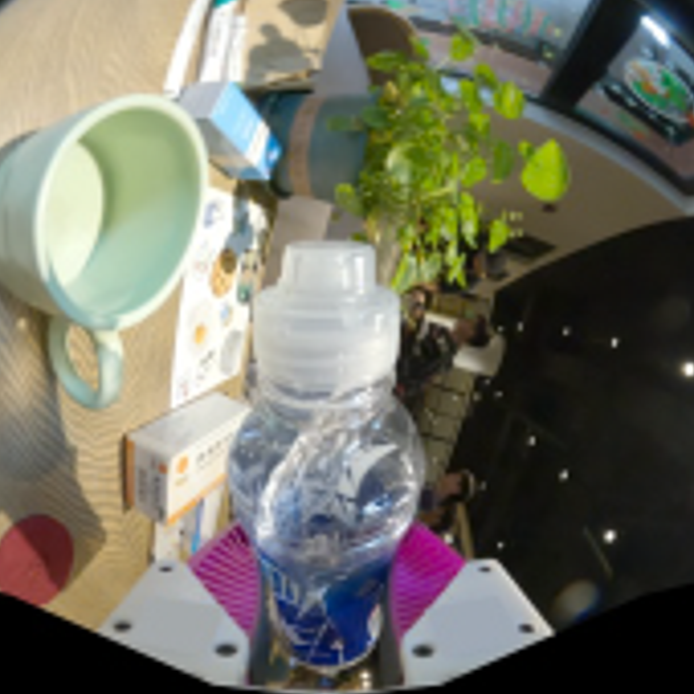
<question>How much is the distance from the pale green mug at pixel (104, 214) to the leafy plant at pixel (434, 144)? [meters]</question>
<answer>0.269 meters.</answer>
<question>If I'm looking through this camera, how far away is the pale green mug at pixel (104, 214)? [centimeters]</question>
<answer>16.1 centimeters.</answer>
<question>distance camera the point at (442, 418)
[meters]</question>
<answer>5.996 meters.</answer>
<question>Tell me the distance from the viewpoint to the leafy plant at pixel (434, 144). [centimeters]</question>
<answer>27.7 centimeters.</answer>
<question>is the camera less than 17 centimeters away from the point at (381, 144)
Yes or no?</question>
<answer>No.</answer>
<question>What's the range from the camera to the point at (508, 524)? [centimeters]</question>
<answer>366.4 centimeters.</answer>
